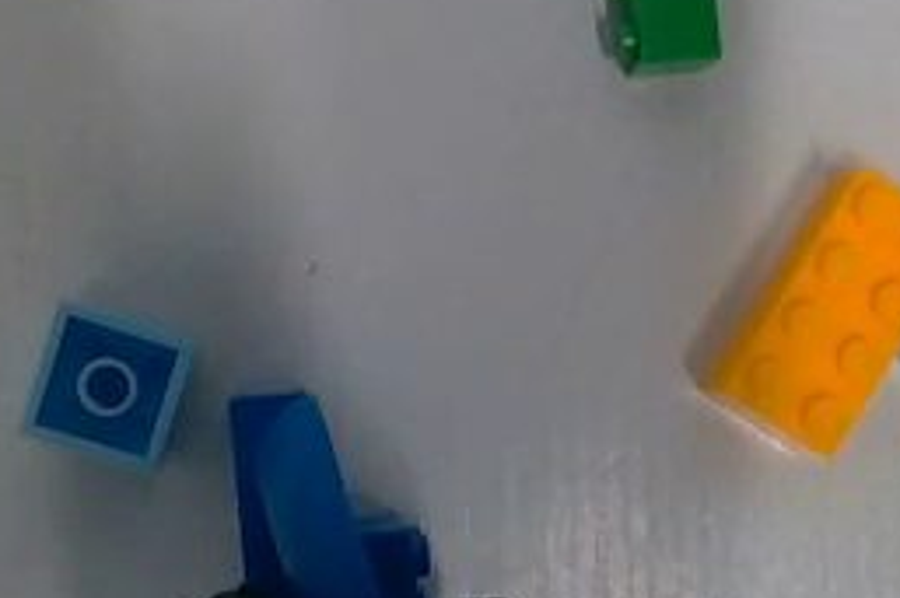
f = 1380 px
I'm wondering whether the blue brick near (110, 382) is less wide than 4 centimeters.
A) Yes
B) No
A

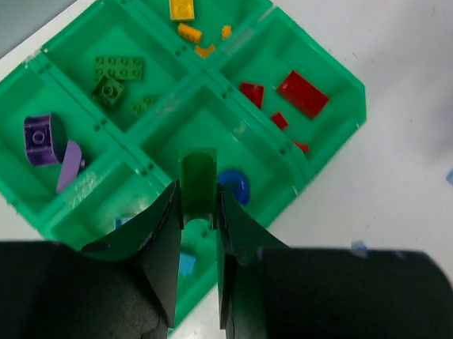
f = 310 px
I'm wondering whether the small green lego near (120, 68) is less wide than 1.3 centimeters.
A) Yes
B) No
B

